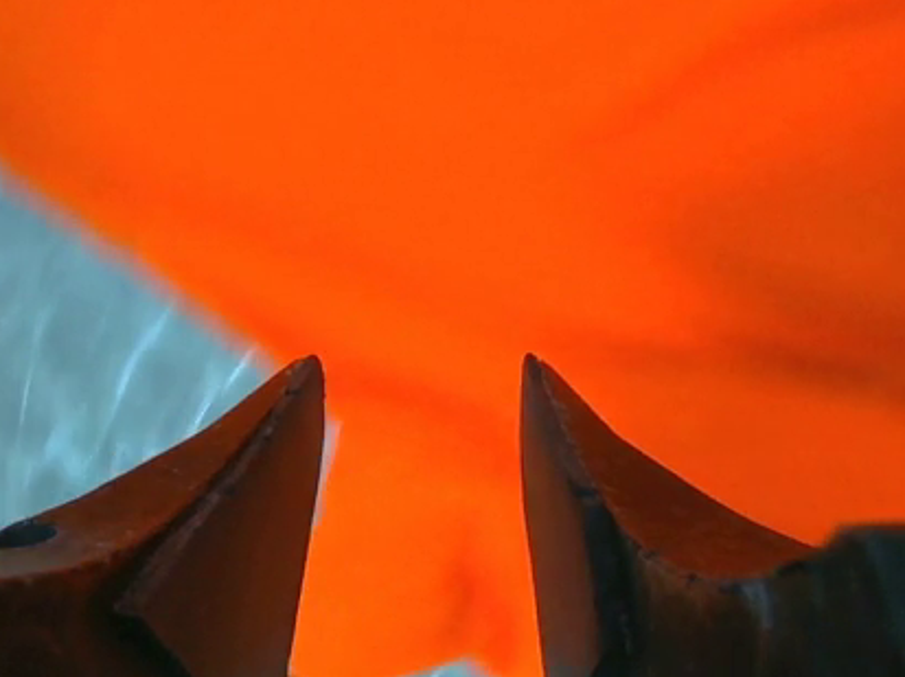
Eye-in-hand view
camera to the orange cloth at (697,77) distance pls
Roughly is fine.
19 centimeters.

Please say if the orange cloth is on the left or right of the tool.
Right.

